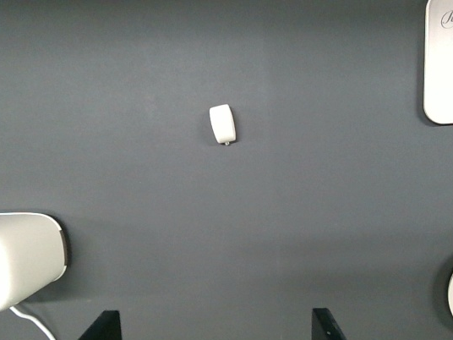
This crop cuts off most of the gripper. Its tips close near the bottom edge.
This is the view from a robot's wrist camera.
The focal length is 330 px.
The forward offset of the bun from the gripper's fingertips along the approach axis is 41 cm.
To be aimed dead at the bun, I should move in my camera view up.
